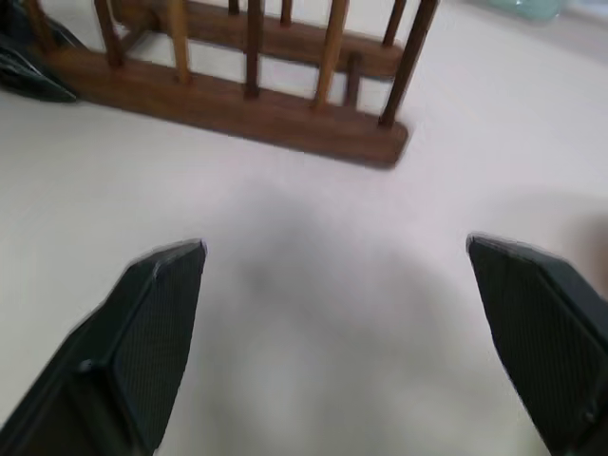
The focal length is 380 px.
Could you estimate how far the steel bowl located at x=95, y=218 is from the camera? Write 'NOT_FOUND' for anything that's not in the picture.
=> NOT_FOUND
Guess how far the spot at x=371, y=273 is from the lens.
=> 16.0 centimeters.
Which of the two, the spot at x=250, y=98 or the spot at x=269, y=357, is further from the camera?
=> The spot at x=250, y=98.
